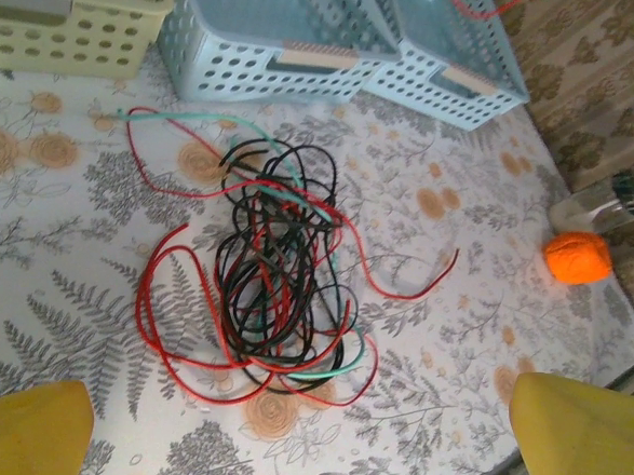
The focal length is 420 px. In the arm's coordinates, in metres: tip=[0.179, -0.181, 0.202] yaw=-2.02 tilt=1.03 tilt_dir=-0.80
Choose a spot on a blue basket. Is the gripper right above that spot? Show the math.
Blue basket: pixel (268, 43)
Spot straight below the gripper: (136, 439)
Offset right in the picture ≈ 0.035 m
Offset up in the picture ≈ 0.260 m
Picture right, in the arm's axes = (cos(yaw), sin(yaw)) = (cos(-2.02), sin(-2.02)) = (-0.434, -0.901)
Picture up, in the arm's axes = (-sin(yaw), cos(yaw)) = (0.901, -0.434)
Move = offset right × picture right + offset up × picture up = 0.035 × (-0.434, -0.901) + 0.260 × (0.901, -0.434) = (0.219, -0.144) m
Target = tip + move = (0.179, -0.181) + (0.219, -0.144) = (0.398, -0.325) m
Distance to move = √(0.219² + (-0.144)²) = 0.262 m
Lined up (within 0.02 m)? 0.262 ≥ 0.02, so no
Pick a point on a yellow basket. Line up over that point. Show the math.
Yellow basket: pixel (111, 25)
Spot straight below the gripper: (136, 439)
Offset right in the picture ≈ -0.067 m
Offset up in the picture ≈ 0.245 m
Picture right, in the arm's axes = (cos(yaw), sin(yaw)) = (cos(-2.02), sin(-2.02)) = (-0.434, -0.901)
Picture up, in the arm's axes = (-sin(yaw), cos(yaw)) = (0.901, -0.434)
Move = offset right × picture right + offset up × picture up = -0.067 × (-0.434, -0.901) + 0.245 × (0.901, -0.434) = (0.250, -0.046) m
Target = tip + move = (0.179, -0.181) + (0.250, -0.046) = (0.429, -0.227) m
Distance to move = √(0.250² + (-0.046)²) = 0.254 m
Lined up already (within 0.02 m)? 0.254 ≥ 0.02, so no
